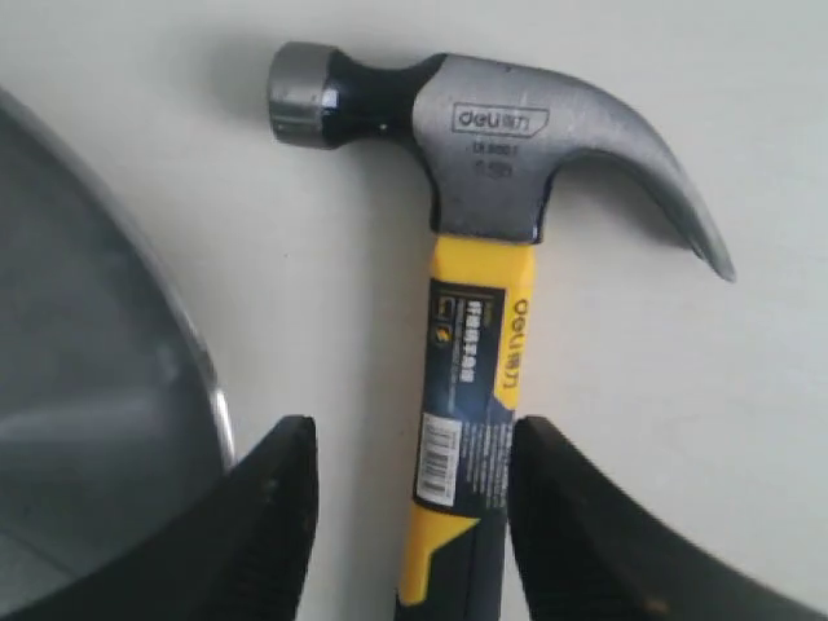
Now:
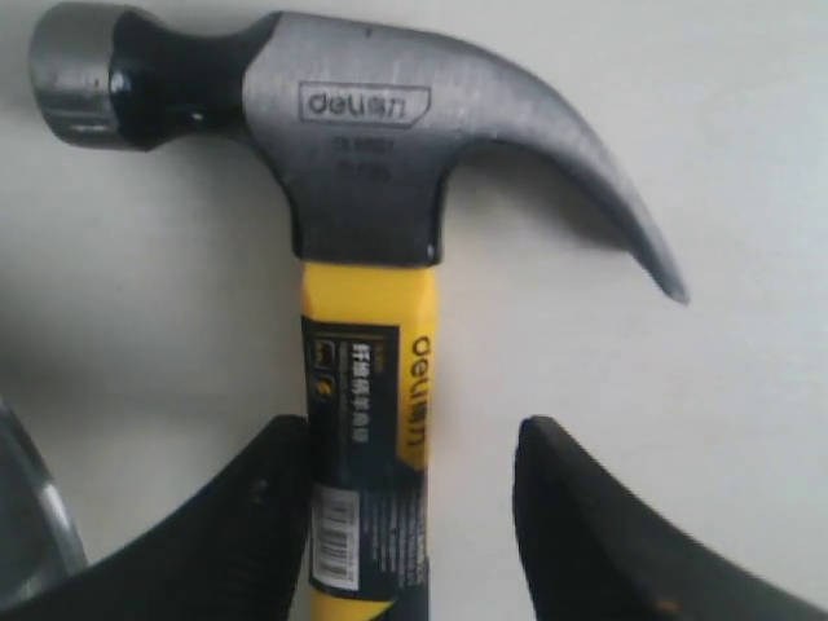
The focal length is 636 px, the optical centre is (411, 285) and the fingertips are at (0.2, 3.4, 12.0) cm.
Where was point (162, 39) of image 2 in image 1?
[359, 70]
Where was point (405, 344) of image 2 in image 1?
[509, 304]
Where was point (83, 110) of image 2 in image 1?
[299, 117]
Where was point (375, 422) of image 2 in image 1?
[480, 365]
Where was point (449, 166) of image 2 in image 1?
[557, 167]
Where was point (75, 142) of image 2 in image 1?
[288, 140]
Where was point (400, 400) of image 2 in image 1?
[501, 349]
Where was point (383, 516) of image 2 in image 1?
[478, 445]
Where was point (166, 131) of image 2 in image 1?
[353, 135]
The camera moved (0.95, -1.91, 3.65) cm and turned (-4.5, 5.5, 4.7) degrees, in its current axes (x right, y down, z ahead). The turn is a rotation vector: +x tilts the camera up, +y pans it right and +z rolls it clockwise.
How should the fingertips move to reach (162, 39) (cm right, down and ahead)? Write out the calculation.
Same point in image 1: (359, 70)
Lens distortion: small
With the camera's turn undone = (359, 70) rotated by (4.5, -5.5, -4.7) degrees = (274, 17)
Disparity in x = 274 − 162 = 112 px
Pixels from centre = 274 − 411 = -137 px
Depth = (focal length × move right − pixels from centre × move ahead) / disparity = (636 × 0.95 − (-137) × 3.65) / 112 = (604.2 − (-500.05)) / 112 = 1104.25 / 112 = 9.9 cm
Right of the camera = (x − centre x) × depth / focal length = (162 − 411) × 9.9 / 636 = -3.9 cm
Down from the camera = (y − centre y) × depth / focal length = (39 − 285) × 9.9 / 636 = -3.8 cm
Offset = (right, down, depth) − fingertips = (-3.9, -3.8, 9.9) − (0.2, 3.4, 12.0) = (-4.1, -7.2, -2.1) cm
Between the fingers? no
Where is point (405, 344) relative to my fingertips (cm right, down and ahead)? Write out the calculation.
Same point in image 1: (509, 304)
Lens distortion: small
With the camera's turn undone = (509, 304) rotated by (4.5, -5.5, -4.7) degrees = (447, 249)
Disparity in y = 249 − 344 = -95 px
Pixels from centre = 249 − 285 = -36 px
Depth = (focal length × move down − pixels from centre × move ahead) / disparity = (636 × (-1.91) − (-36) × 3.65) / (-95) = (-1214.76 − (-131.4)) / (-95) = -1083.36 / (-95) = 11.4 cm
Right of the camera = (x − centre x) × depth / focal length = (405 − 411) × 11.4 / 636 = -0.1 cm
Down from the camera = (y − centre y) × depth / focal length = (344 − 285) × 11.4 / 636 = 1.1 cm
Offset = (right, down, depth) − fingertips = (-0.1, 1.1, 11.4) − (0.2, 3.4, 12.0) = (-0.3, -2.3, -0.6) cm
Between the fingers? no
